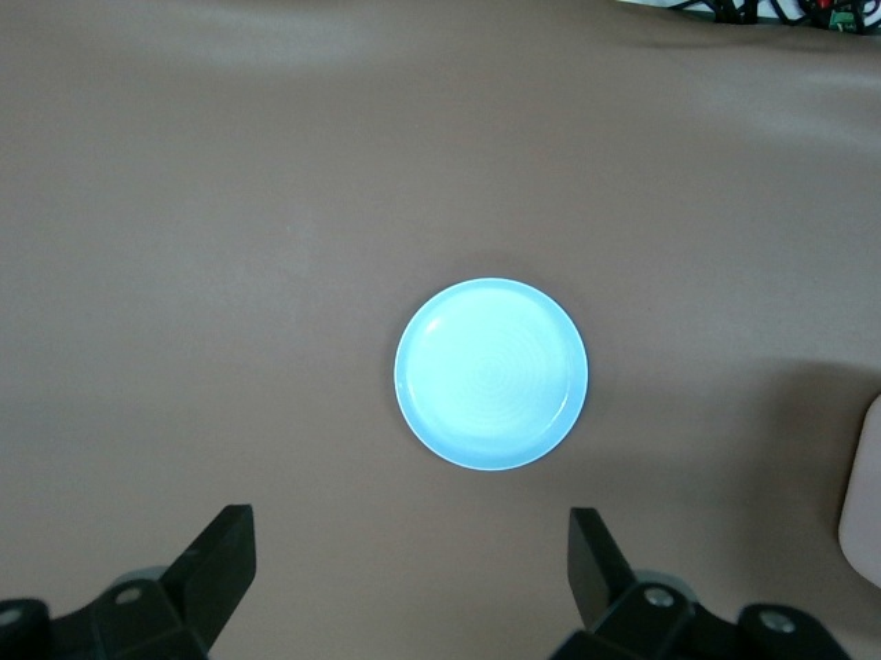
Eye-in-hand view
Compute the x-y correction (end-effector frame, no approach) needed to point the gripper at the blue plate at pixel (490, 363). Roughly is fine. Spell it out.
right fifty-five millimetres and up three millimetres
Tell me the distance from the viewpoint to the blue plate. Roughly is fine. Spell it out.
five hundred twenty-six millimetres
